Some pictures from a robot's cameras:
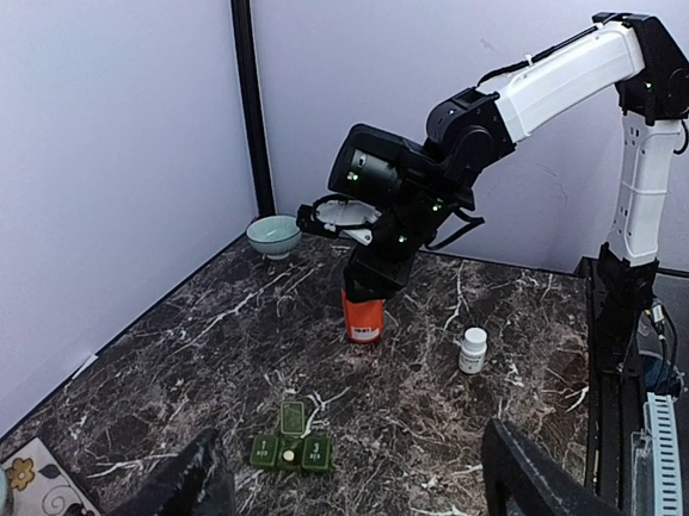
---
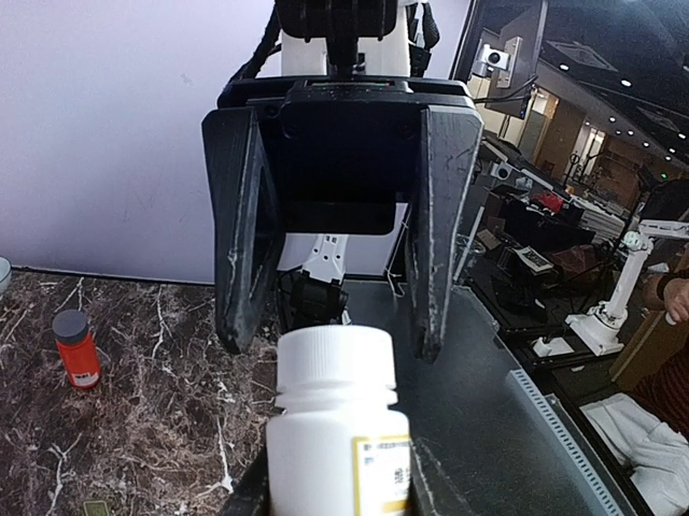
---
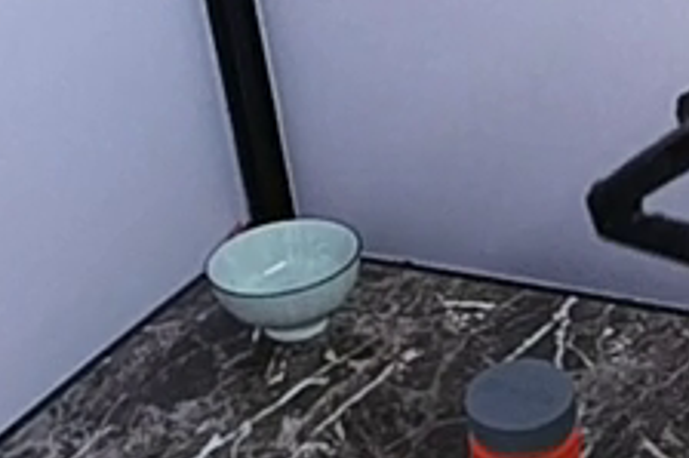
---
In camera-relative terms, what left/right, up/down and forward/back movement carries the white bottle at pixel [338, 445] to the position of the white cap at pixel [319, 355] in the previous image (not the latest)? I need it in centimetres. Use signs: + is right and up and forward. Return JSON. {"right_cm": -0.4, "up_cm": 1.6, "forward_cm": 1.2}
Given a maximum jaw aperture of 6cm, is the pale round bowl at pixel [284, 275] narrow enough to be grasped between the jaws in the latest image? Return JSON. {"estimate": false}
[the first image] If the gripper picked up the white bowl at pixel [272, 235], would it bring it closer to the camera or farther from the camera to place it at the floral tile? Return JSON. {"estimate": "closer"}
